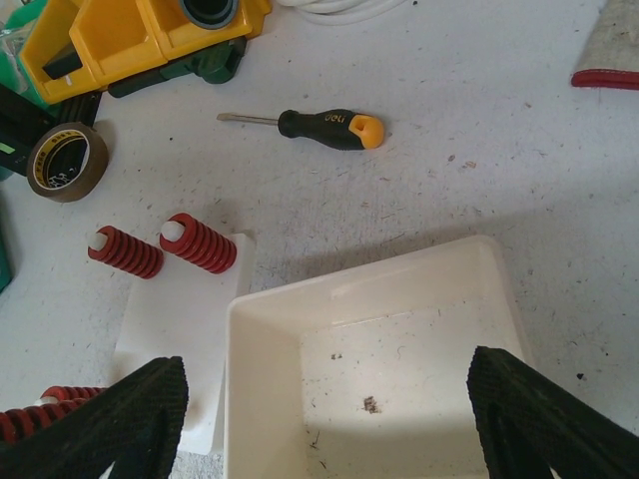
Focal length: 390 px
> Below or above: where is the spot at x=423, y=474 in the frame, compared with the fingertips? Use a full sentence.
The spot at x=423, y=474 appears below the fingertips in the frame.
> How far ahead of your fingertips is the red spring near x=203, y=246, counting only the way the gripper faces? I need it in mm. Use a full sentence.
In the pointing direction, the distance still to close between the jaws and the red spring near x=203, y=246 is 172mm.
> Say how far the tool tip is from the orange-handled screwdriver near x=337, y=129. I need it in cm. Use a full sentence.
Measured from the fingertips, the orange-handled screwdriver near x=337, y=129 is 22.8cm away.
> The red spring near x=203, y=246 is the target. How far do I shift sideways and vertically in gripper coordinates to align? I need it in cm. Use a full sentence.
In the gripper frame, pointing the fingers straight at the red spring near x=203, y=246 calls for a shift of 8.5cm left and 5.8cm down.
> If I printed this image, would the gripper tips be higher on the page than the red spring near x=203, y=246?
No.
